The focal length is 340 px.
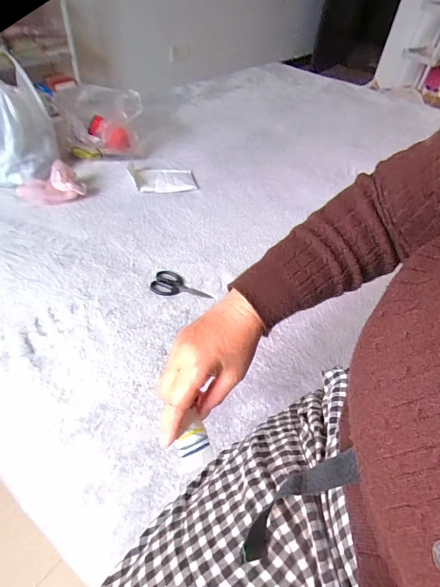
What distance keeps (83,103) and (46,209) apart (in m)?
0.48

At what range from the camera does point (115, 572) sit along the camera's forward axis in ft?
1.01

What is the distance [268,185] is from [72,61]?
1.97 metres

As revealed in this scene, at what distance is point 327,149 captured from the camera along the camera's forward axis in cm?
111.5

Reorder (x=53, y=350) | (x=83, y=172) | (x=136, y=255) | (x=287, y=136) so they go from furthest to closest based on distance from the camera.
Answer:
(x=287, y=136) → (x=83, y=172) → (x=136, y=255) → (x=53, y=350)

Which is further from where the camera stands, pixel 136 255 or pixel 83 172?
pixel 83 172

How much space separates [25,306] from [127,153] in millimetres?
627

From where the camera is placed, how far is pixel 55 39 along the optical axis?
1.94 meters

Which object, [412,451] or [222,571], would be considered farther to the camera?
[222,571]

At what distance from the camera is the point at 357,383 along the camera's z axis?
0.21 meters

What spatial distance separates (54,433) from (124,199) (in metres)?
0.58

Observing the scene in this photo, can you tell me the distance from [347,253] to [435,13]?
2271 millimetres

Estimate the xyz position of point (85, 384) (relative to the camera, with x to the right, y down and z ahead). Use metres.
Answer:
(-0.191, 0.129, 0.484)

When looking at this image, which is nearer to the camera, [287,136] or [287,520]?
[287,520]

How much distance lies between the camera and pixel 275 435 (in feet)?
1.22

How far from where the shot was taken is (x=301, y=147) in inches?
44.16

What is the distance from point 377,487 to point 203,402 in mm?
178

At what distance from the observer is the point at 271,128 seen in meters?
1.21

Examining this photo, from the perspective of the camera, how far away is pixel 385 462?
184 mm

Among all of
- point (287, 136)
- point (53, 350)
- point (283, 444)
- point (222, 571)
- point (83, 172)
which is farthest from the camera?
point (287, 136)

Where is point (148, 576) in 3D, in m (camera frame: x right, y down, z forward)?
(-0.061, 0.240, 0.289)

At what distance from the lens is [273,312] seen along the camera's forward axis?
12.94 inches

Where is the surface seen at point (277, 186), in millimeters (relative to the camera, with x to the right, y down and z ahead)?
(159, -300, 949)
